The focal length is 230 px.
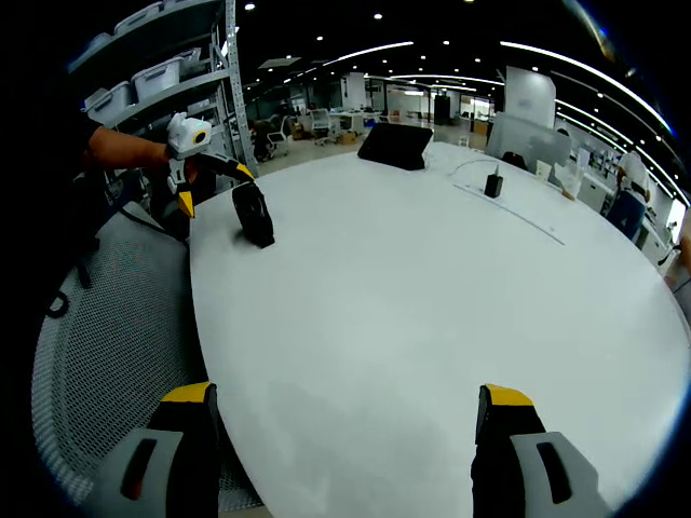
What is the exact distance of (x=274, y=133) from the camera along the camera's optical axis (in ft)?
10.85

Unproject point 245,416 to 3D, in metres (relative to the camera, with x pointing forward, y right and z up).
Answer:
(0.152, -0.087, -0.120)

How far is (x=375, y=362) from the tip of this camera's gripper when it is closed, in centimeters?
6.7

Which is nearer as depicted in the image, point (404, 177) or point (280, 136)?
point (404, 177)

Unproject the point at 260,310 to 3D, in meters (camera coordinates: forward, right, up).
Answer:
(0.237, -0.096, -0.041)

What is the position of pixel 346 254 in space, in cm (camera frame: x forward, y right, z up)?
(29.9, -0.3, 2.6)

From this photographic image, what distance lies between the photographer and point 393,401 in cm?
16.0

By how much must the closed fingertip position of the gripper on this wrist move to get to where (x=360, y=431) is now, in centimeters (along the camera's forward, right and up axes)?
(1.9, 0.5, -5.8)

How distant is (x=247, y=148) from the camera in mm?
947

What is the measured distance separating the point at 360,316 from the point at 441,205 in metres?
0.28

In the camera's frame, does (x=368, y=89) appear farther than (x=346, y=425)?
Yes

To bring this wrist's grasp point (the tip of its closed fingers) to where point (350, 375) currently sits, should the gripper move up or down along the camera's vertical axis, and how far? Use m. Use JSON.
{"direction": "down", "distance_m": 0.025}

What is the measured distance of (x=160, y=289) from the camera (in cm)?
23.9

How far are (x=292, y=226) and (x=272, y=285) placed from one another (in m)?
0.13

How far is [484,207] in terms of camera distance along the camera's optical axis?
1.263ft

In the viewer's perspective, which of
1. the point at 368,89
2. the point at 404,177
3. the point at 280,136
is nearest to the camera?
the point at 404,177

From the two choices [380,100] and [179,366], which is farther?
[380,100]

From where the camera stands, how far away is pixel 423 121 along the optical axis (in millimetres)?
4481

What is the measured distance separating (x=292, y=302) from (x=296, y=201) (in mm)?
261

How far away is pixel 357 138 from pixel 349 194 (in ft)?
13.64

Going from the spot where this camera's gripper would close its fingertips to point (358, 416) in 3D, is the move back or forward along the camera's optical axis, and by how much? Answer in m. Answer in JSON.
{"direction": "forward", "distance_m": 0.028}

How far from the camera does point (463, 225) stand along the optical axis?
1.108 ft

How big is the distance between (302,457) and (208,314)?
7.55 inches

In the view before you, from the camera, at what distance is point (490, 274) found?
0.25 meters

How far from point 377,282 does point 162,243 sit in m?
0.37

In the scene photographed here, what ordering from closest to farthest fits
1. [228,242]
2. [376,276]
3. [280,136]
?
1. [376,276]
2. [228,242]
3. [280,136]

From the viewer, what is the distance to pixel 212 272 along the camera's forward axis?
0.29m
